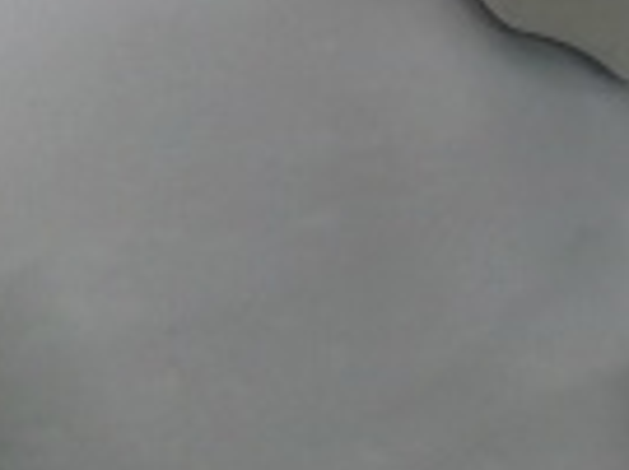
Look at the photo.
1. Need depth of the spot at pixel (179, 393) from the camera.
10.3 cm
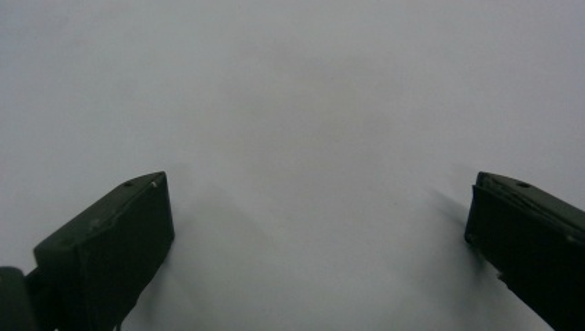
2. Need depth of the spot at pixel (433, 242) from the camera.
9.4 cm
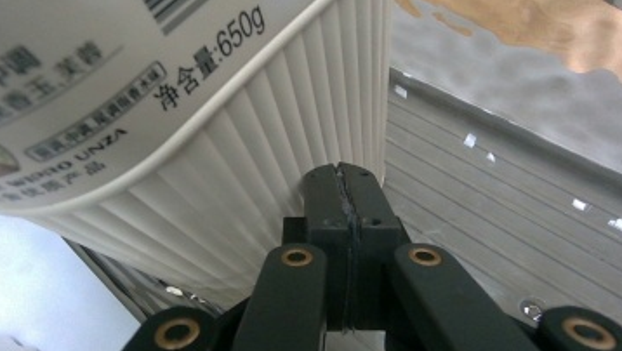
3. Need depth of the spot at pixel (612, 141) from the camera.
15.3 cm
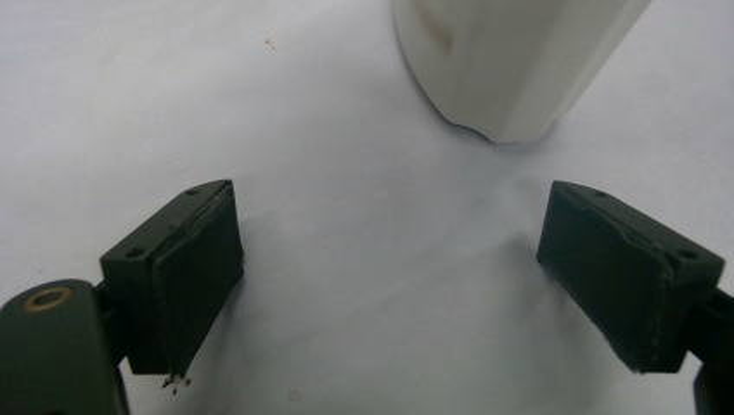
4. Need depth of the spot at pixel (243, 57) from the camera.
13.1 cm
